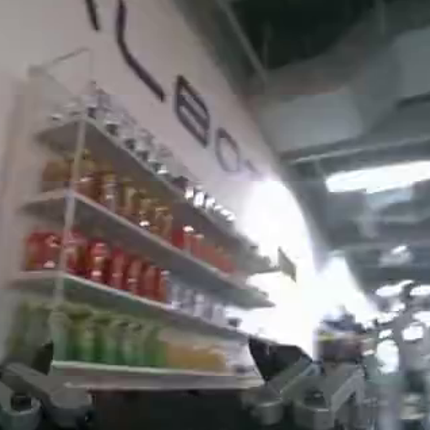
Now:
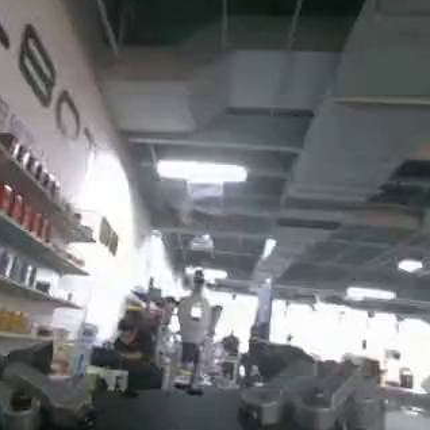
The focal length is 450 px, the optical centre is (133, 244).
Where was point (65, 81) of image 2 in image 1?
[219, 119]
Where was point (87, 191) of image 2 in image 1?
[256, 221]
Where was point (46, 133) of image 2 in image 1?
[209, 171]
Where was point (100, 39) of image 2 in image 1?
[245, 71]
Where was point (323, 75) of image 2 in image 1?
out of view
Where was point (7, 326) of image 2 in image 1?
[205, 365]
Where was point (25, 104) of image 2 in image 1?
[186, 149]
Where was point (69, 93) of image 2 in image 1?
[225, 129]
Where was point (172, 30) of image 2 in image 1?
[320, 39]
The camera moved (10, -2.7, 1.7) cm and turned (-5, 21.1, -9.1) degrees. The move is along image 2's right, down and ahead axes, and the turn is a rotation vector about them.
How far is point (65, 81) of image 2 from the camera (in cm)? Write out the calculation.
Same point in image 1: (219, 119)
Lens distortion: small
With the camera's turn undone = (219, 119) rotated by (5, -21.1, 9.1) degrees = (74, 79)
Parallax in x = 74 - 65 = 9 px, too small to triangulate
Depth by eye ≈ 405.4 cm
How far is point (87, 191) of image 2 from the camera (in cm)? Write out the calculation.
Same point in image 1: (256, 221)
Lens distortion: small
With the camera's turn undone = (256, 221) rotated by (5, -21.1, 9.1) degrees = (93, 189)
Parallax in x = 93 - 87 = 6 px, too small to triangulate
Depth by eye ≈ 495.1 cm
